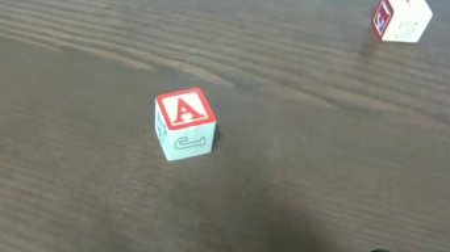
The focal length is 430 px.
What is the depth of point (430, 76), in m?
0.327
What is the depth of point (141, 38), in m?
0.349
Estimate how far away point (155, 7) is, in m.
0.379
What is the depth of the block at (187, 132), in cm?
26.5
